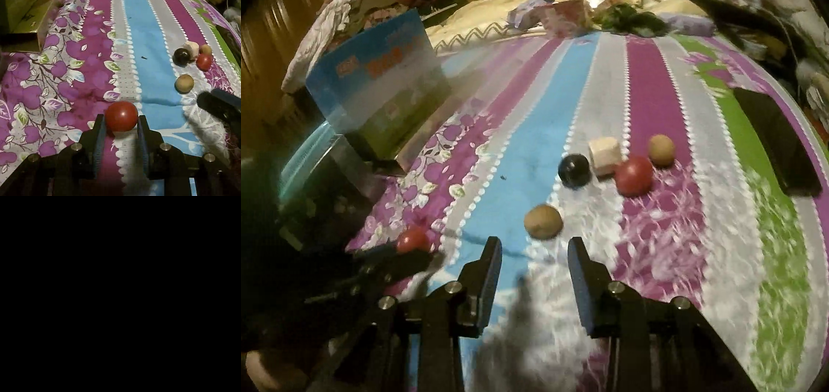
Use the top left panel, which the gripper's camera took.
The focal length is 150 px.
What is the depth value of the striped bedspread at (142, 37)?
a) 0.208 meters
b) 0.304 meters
a)
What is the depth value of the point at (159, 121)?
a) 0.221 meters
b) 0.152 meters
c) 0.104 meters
b)
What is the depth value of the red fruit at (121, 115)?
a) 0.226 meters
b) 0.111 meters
b)
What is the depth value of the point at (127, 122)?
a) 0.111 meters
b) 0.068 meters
a)
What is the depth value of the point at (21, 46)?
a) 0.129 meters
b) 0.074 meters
a)
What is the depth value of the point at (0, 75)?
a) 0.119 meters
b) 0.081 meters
a)
